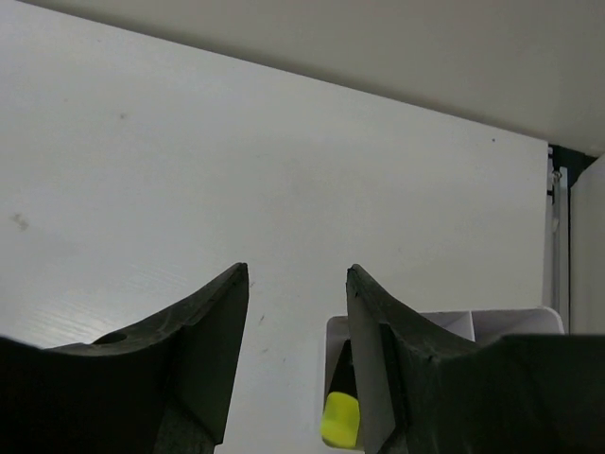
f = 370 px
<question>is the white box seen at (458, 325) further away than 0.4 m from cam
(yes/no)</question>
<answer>No.</answer>
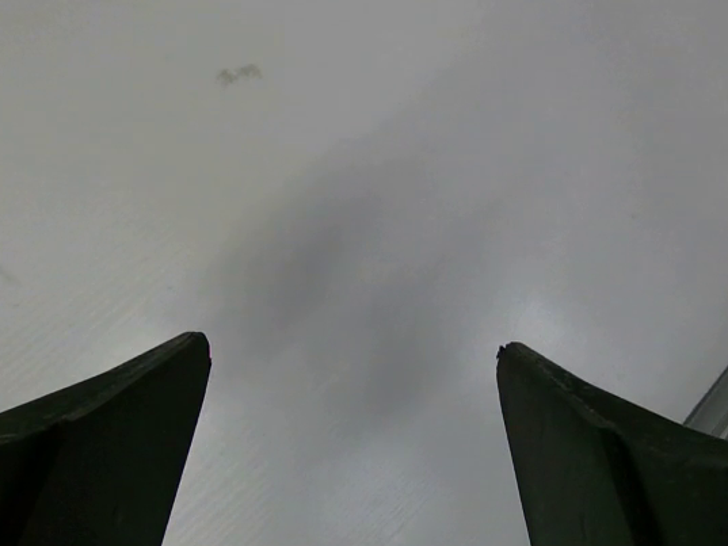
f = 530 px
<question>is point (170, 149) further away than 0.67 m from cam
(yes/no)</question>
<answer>No.</answer>
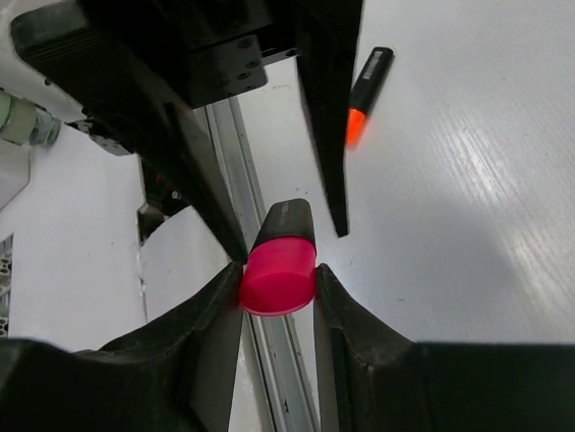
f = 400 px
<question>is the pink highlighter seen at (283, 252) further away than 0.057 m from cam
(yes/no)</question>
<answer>Yes.</answer>
